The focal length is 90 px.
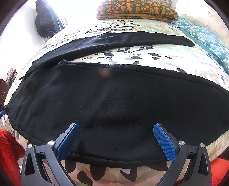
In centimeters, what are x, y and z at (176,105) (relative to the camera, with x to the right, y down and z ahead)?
(9.9, 1.2, 11.8)

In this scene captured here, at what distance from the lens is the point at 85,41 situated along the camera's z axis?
0.31m

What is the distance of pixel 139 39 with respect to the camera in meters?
0.28

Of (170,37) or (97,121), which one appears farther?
(170,37)

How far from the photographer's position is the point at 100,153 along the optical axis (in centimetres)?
9.3

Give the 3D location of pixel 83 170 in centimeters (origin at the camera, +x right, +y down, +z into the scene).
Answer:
(-4.6, 10.3, 8.7)

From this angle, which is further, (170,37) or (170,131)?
(170,37)

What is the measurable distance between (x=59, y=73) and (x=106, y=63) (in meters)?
0.12

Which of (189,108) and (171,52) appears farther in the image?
(171,52)

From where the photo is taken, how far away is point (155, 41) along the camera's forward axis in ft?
0.87

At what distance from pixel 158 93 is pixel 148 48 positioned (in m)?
0.19

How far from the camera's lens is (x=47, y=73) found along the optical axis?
0.19 meters

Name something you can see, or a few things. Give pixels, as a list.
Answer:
- teal pillow (209, 38)

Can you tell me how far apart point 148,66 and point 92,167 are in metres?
0.20

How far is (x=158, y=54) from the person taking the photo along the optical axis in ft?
0.70

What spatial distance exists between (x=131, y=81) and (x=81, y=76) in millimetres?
97

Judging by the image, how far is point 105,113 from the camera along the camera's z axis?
0.402ft

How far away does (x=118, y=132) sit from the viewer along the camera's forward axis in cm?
10.7
